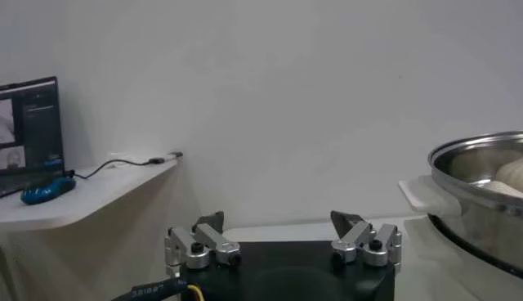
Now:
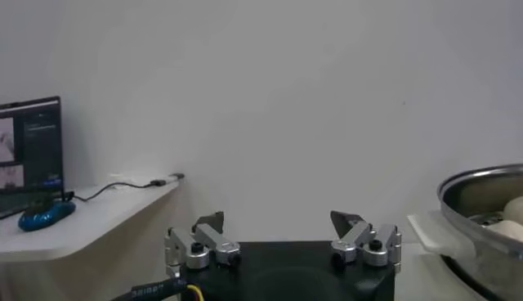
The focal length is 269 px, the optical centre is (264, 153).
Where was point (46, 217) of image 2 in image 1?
[48, 191]
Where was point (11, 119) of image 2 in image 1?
[9, 101]
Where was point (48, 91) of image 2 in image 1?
[47, 73]
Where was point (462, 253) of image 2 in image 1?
[448, 211]
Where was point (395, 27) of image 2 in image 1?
out of view
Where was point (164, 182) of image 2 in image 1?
[163, 160]
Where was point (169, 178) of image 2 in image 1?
[167, 156]
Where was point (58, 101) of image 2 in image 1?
[55, 82]
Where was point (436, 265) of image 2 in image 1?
[424, 226]
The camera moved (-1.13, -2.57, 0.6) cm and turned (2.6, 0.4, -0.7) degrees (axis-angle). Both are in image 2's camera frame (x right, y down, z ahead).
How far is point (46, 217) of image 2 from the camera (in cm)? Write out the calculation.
In image 1: (48, 191)
Lens distortion: small
With the camera's turn undone = (48, 191) rotated by (-2.6, -0.4, 0.7) degrees = (43, 201)
Disparity in y = 201 - 217 = -16 px
Pixels from centre = 201 - 153 = 48 px
Depth = (focal length * move down - pixels from centre * move ahead) / disparity = (269 * (-2.57) - 48 * 0.6) / (-16) = (-691.33 - 28.8) / (-16) = -720.13 / (-16) = 45.0 cm
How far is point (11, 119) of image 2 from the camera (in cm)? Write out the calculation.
In image 1: (9, 101)
Lens distortion: small
With the camera's turn undone = (9, 101) rotated by (-2.6, -0.4, 0.7) degrees = (8, 110)
Disparity in y = 110 - 119 = -9 px, too small to triangulate
Depth ~ 71.0 cm
